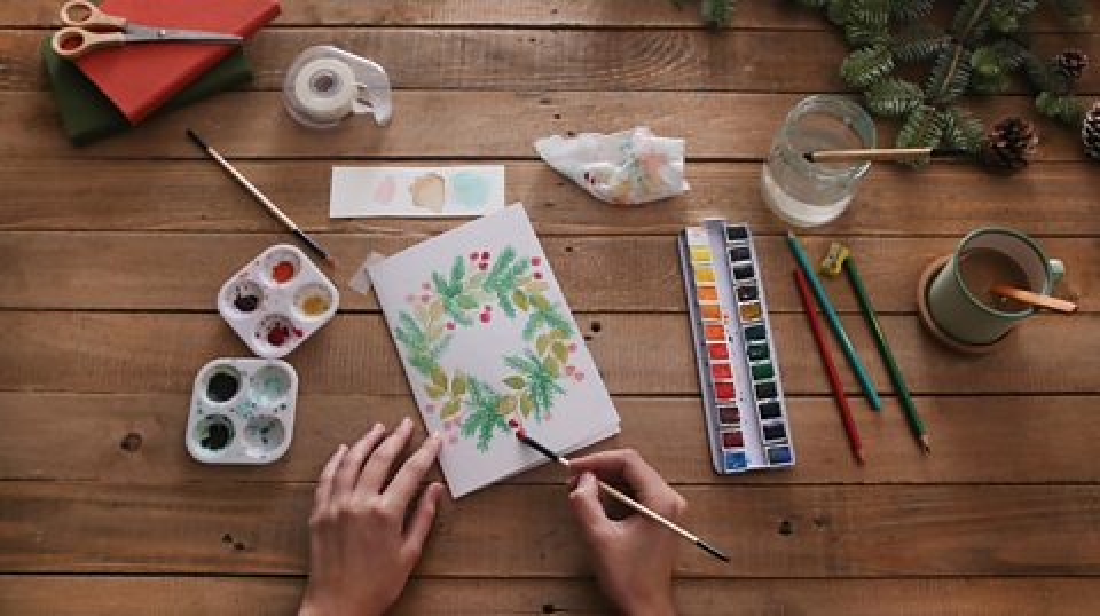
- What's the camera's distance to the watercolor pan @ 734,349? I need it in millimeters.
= 1145
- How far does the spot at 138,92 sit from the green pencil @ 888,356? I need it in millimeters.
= 688
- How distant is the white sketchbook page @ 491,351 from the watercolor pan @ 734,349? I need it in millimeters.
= 205
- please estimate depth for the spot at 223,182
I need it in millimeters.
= 1193
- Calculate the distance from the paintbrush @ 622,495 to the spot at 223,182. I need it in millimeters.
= 449
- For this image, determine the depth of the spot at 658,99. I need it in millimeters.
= 1234
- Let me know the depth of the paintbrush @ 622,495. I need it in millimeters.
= 1064
